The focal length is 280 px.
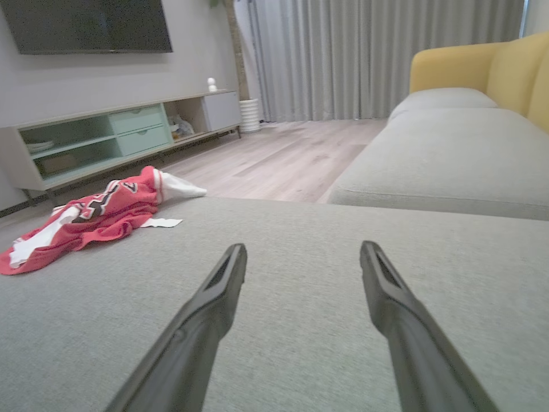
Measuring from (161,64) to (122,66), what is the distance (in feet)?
1.343

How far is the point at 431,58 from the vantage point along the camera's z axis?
2.363 metres

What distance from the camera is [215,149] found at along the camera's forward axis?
290.3cm

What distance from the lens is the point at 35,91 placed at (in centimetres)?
194.8

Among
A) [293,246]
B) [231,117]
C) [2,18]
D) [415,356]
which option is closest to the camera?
[415,356]

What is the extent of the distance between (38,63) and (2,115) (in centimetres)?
41.0

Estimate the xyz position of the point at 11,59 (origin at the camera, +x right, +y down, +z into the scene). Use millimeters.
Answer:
(-1594, -885, 1825)

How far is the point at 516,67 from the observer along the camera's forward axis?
1.410 m

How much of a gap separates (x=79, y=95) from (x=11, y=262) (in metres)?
2.226

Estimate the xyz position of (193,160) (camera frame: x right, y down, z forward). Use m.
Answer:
(-0.705, -0.394, 2.586)

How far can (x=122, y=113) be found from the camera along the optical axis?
2088 mm

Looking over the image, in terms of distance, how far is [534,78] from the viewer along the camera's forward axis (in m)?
1.172

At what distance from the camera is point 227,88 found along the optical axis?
355.2 cm

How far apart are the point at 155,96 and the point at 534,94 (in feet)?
9.033

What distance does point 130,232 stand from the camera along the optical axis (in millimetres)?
436

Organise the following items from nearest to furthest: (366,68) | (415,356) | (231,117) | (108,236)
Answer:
(415,356) → (108,236) → (231,117) → (366,68)

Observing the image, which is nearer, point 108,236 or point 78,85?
point 108,236

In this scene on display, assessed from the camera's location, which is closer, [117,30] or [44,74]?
[44,74]

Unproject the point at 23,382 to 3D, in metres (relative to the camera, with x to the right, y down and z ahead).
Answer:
(-0.209, 0.146, 0.229)

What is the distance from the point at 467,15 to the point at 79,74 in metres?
3.511

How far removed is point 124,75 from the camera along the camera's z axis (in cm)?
246.0

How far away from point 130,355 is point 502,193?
23.85 inches

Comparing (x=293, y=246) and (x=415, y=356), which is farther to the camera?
(x=293, y=246)
